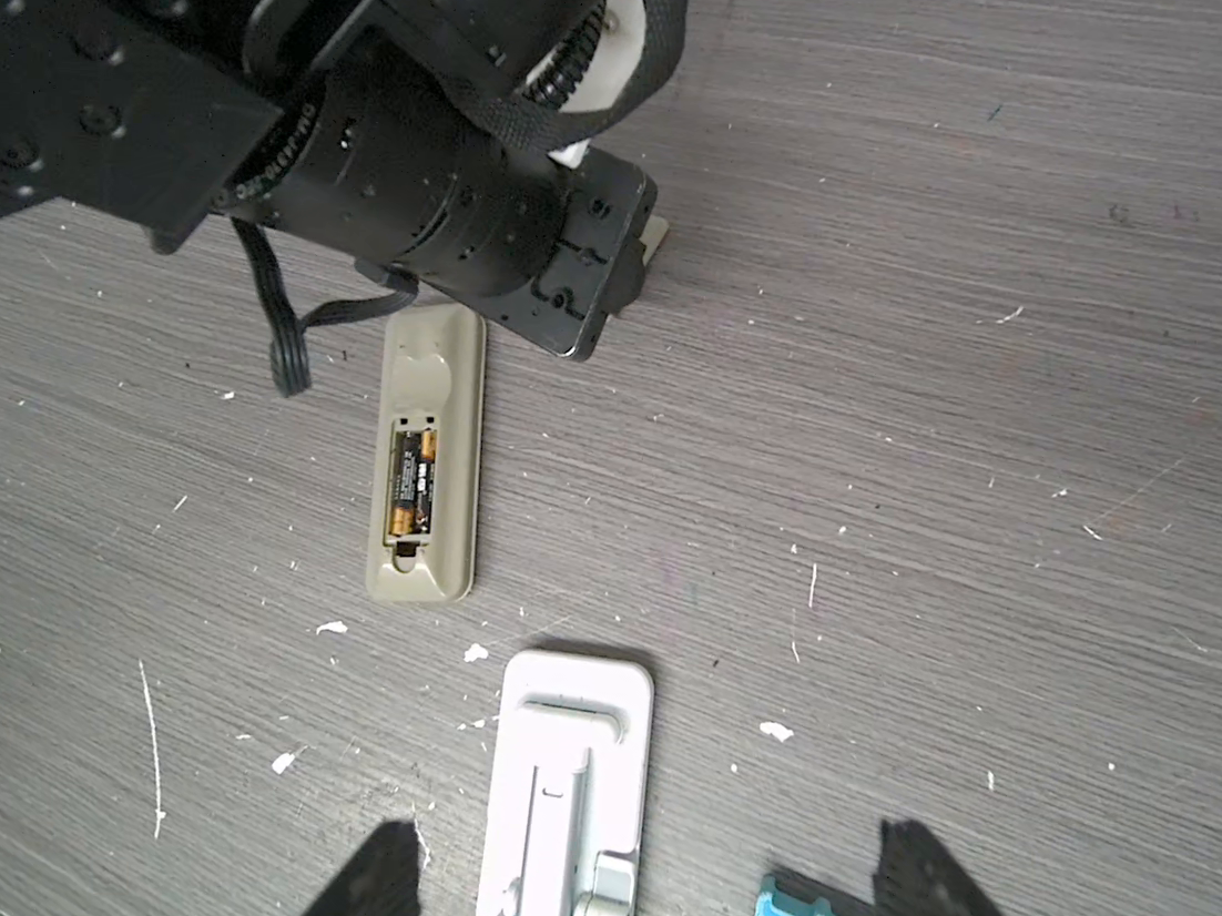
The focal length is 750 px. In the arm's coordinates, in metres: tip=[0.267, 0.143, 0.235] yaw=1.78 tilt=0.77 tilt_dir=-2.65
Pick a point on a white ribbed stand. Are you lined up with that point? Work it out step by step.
White ribbed stand: pixel (568, 806)
Going straight down, the gripper lands at: (790, 711)
Gap right in the image ≈ -0.086 m
Gap up in the image ≈ -0.032 m
Image right, in the arm's axes = (cos(yaw), sin(yaw)) = (cos(1.78), sin(1.78)) = (-0.208, 0.978)
Image up, in the arm's axes = (-sin(yaw), cos(yaw)) = (-0.978, -0.208)
Move = gap right × image right + gap up × image up = -0.086 × (-0.208, 0.978) + (-0.032) × (-0.978, -0.208) = (0.049, -0.077) m
New position = tip + move = (0.267, 0.143) + (0.049, -0.077) = (0.316, 0.066) m
Distance to move = √(0.049² + (-0.077)²) = 0.091 m
Lined up (within 0.02 m)? 0.091 ≥ 0.02, so no
